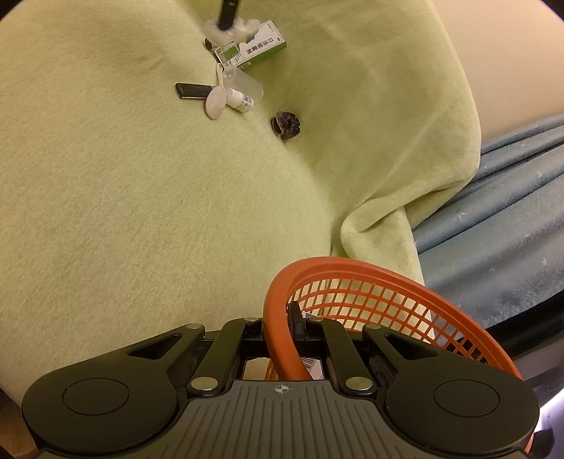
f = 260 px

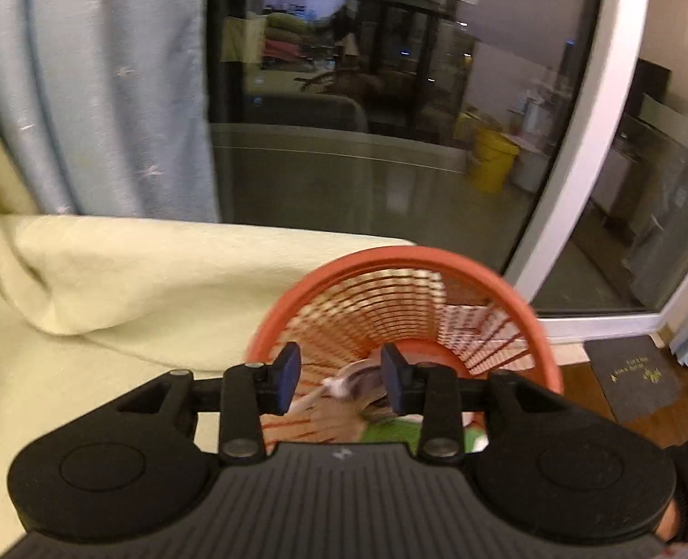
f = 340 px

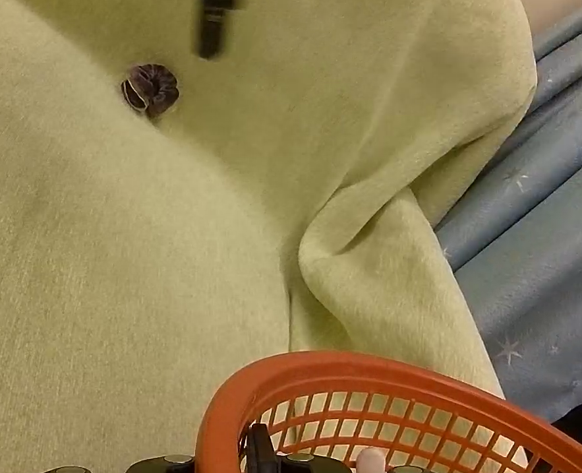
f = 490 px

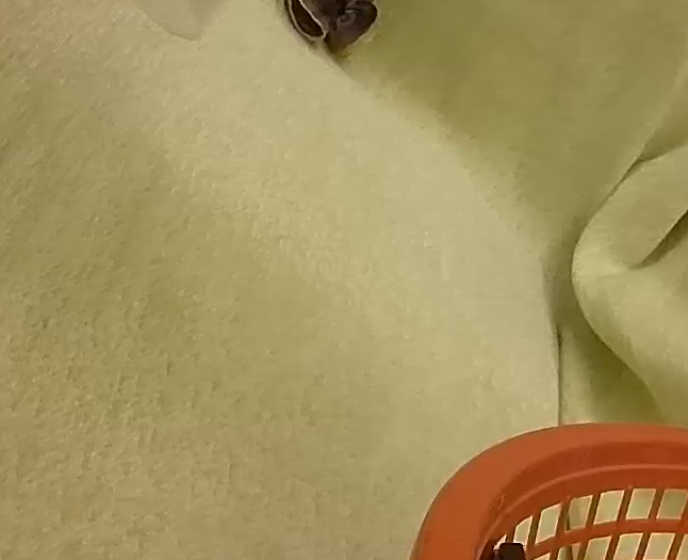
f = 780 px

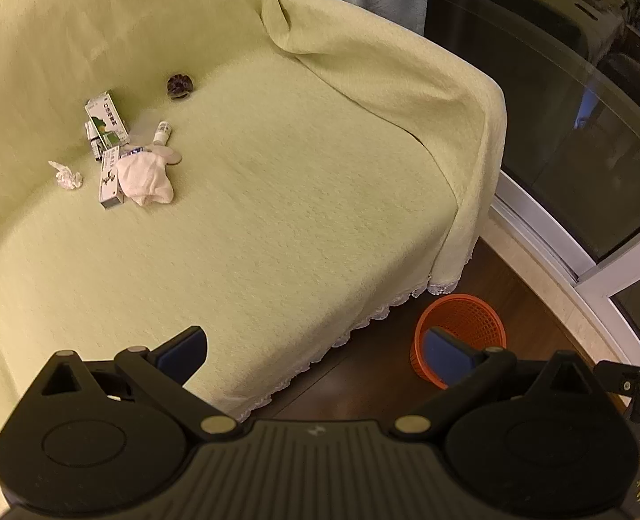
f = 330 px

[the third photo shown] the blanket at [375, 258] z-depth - 0.49 meters
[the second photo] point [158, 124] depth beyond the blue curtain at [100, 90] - 0.10 meters
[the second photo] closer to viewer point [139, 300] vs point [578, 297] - Point [139, 300]
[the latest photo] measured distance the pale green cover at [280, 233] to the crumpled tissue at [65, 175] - 0.44 meters
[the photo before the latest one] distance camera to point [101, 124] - 0.37 meters
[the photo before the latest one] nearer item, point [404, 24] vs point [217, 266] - Point [217, 266]
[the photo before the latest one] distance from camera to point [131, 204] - 0.35 meters
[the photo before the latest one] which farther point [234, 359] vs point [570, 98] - Point [570, 98]
